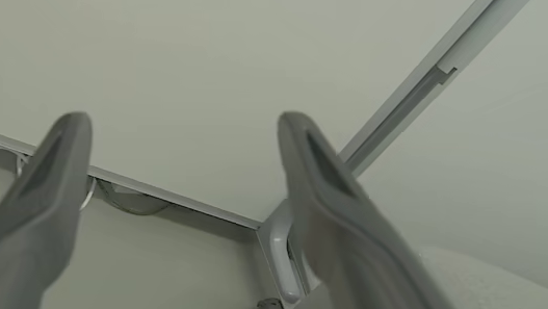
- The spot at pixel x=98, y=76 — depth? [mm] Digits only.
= 706
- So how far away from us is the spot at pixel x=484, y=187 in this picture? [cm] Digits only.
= 106.6
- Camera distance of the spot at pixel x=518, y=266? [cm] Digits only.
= 126.1
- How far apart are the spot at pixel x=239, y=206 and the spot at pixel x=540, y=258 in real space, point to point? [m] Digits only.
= 0.744
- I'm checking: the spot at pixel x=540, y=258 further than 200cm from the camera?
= no
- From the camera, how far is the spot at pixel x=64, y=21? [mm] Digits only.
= 641
